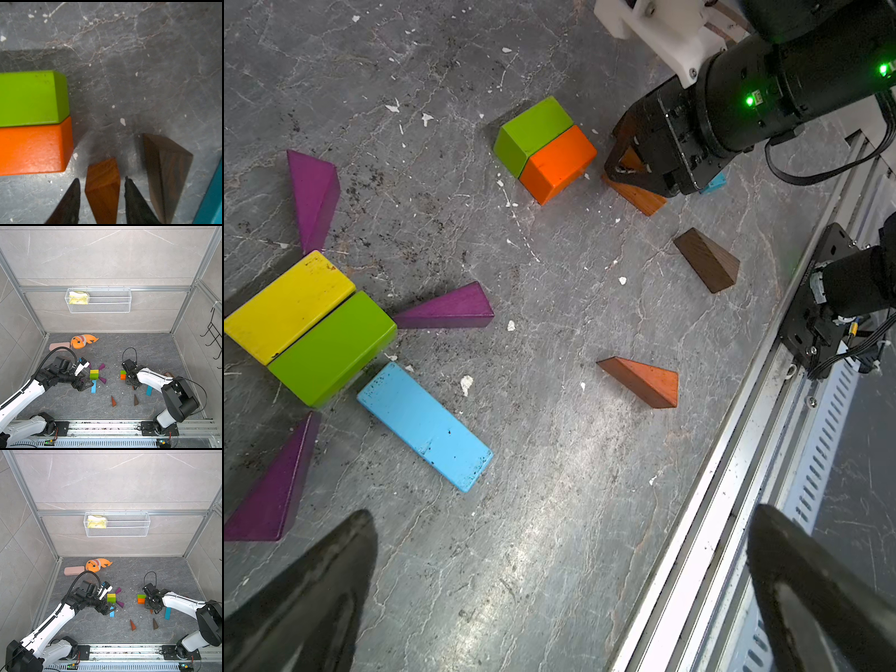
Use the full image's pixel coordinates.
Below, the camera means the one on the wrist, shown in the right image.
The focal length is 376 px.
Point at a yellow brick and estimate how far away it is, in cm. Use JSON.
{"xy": [288, 306], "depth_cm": 20.4}
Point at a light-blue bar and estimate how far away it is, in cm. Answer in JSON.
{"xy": [425, 424], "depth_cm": 23.0}
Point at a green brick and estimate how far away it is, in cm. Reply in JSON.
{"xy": [332, 345], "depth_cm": 20.8}
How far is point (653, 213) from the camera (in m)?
0.368
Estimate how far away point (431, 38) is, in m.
0.313
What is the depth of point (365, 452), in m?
0.227
